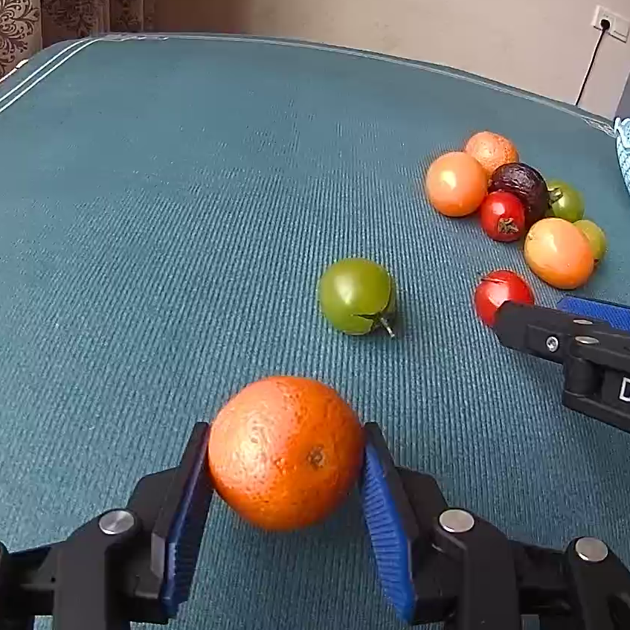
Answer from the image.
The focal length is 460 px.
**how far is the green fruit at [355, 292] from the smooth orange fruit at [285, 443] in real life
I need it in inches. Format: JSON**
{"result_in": 3}

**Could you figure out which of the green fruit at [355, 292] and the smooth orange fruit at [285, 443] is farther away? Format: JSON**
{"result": "green fruit"}

